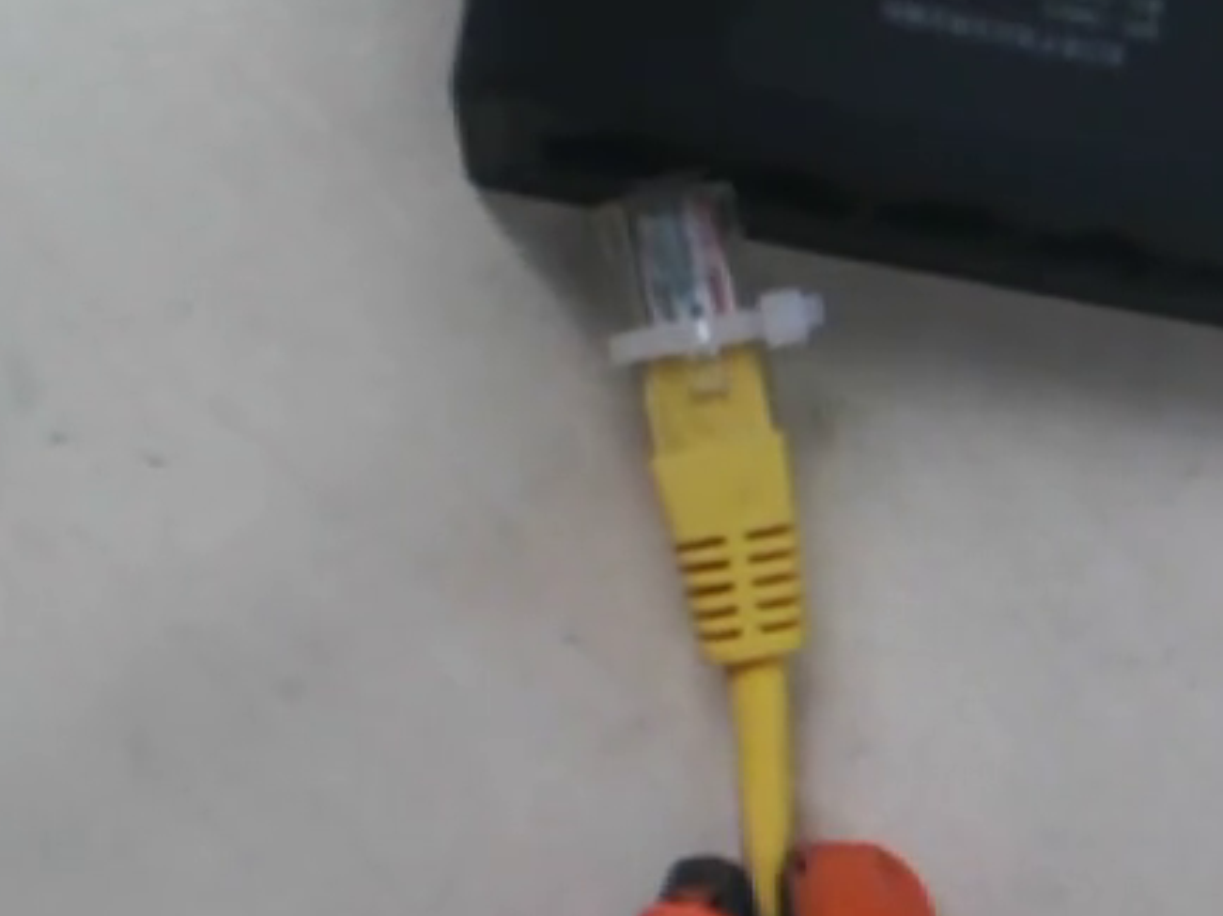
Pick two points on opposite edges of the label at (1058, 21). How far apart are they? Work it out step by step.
Physical size ≈ 2.3 cm
Edge pixels: (883, 21), (1165, 21)
Size in pixels = 1165 - 883 = 282 px
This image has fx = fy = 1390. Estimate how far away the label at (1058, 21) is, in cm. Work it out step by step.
Distance from the camera = focal length · physical size / size in pixels = 1390 · 2.3 / 282 = 11.3 cm
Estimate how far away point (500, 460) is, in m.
0.13
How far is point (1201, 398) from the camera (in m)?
0.14
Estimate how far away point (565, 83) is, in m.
0.10
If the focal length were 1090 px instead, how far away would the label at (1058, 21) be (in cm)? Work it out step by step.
Distance from the camera = focal length · physical size / size in pixels = 1090 · 2.3 / 282 = 8.9 cm
